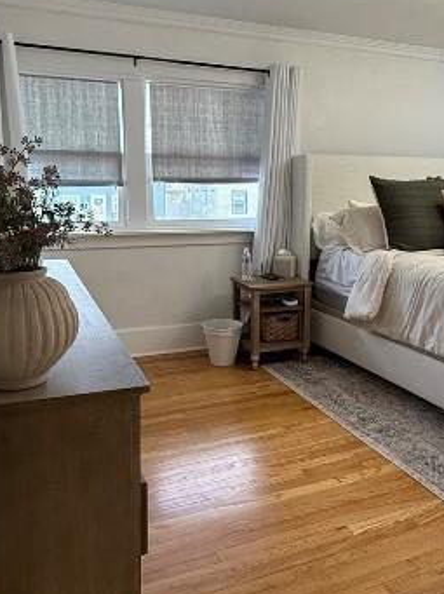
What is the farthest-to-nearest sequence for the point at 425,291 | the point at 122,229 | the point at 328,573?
the point at 122,229 → the point at 425,291 → the point at 328,573

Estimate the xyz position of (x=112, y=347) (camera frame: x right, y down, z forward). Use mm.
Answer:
(-270, 126, 1387)

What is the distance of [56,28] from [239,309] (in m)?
2.10

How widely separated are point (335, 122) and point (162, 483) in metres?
2.86

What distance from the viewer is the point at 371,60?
3949 millimetres

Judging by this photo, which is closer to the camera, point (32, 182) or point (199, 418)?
point (32, 182)

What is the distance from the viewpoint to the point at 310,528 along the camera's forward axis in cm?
199

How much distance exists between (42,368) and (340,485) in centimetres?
156

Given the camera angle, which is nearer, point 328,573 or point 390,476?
point 328,573

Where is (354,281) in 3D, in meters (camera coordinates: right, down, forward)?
(0.85, -0.10, 3.39)

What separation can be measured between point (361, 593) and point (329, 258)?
2.32 metres

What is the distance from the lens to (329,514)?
2062 mm

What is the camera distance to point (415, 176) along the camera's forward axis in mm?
4063

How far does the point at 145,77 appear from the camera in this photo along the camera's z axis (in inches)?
136

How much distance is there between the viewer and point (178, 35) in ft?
11.4

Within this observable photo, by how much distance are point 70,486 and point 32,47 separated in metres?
2.87

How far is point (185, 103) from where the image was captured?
3.61m

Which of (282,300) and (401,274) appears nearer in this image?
(401,274)

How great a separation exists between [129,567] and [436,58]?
14.0 ft

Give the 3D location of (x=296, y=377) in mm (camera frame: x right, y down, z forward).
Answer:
(489, 507, 3432)

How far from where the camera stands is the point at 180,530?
199 centimetres

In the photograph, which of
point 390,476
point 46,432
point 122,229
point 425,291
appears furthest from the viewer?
point 122,229

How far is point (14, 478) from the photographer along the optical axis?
1.11 m
